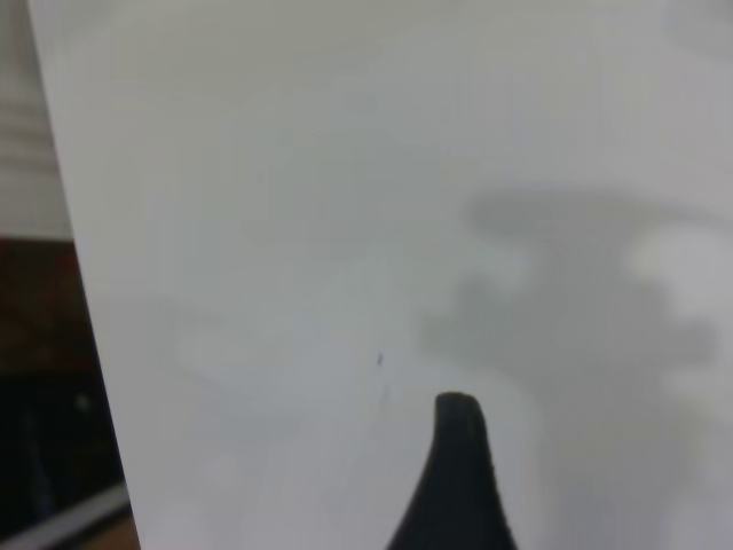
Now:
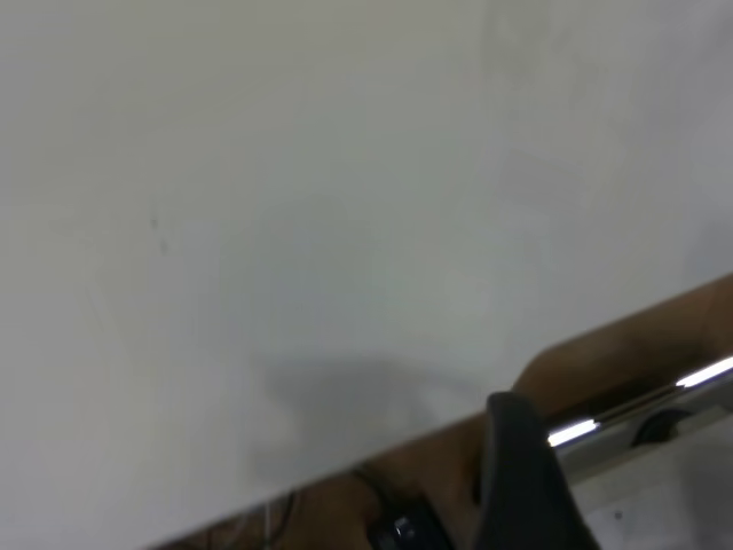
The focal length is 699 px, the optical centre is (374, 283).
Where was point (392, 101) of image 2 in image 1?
[697, 256]
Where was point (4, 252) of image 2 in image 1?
[212, 350]
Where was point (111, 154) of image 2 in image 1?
[333, 263]
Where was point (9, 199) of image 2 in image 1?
[223, 295]
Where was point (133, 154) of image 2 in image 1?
[356, 268]
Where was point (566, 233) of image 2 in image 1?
out of view
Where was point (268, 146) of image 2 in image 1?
[515, 286]
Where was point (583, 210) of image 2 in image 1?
out of view
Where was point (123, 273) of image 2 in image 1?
[327, 401]
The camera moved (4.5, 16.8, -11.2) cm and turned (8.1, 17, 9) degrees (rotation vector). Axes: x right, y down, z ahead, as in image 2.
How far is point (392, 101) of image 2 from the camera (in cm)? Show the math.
In image 1: (697, 256)
Lens distortion: small
Corrected for the turn = (697, 256) rotated by (-8.1, -17, -9) degrees = (470, 323)
Disparity in y = 323 - 101 = 222 px
Pixels from centre = 323 - 283 = 40 px
Depth = (focal length * move down - pixels from centre * move ahead) / disparity = (699 * 16.8 - 40 * (-11.2)) / 222 = (11743.2 - (-448)) / 222 = 12191.2 / 222 = 54.9 cm
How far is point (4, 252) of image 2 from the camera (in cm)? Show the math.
In image 1: (212, 350)
Lens distortion: small
Corrected for the turn = (212, 350) rotated by (-8.1, -17, -9) degrees = (-15, 514)
Disparity in y = 514 - 252 = 262 px
Pixels from centre = 514 - 283 = 231 px
Depth = (focal length * move down - pixels from centre * move ahead) / disparity = (699 * 16.8 - 231 * (-11.2)) / 262 = (11743.2 - (-2587.2)) / 262 = 14330.4 / 262 = 54.7 cm
